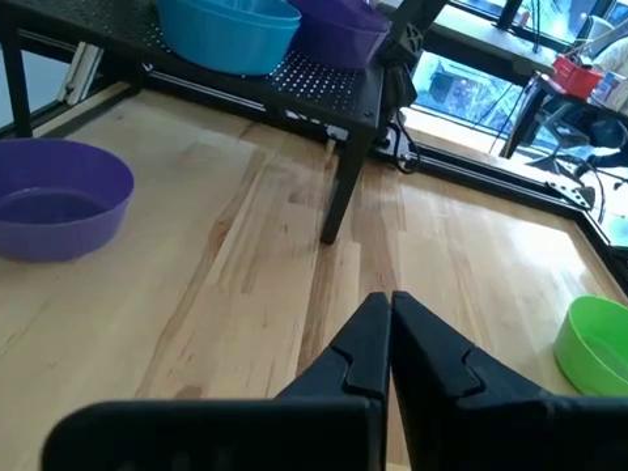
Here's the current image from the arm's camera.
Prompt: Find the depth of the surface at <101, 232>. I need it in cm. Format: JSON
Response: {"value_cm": 33.4}

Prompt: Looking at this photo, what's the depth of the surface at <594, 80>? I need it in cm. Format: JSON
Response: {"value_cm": 195.9}

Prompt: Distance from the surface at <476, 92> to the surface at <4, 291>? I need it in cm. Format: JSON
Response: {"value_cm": 348.8}

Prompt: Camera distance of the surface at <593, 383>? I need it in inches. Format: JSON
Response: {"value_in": 13.5}

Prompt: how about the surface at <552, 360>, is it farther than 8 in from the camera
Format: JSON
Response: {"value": true}

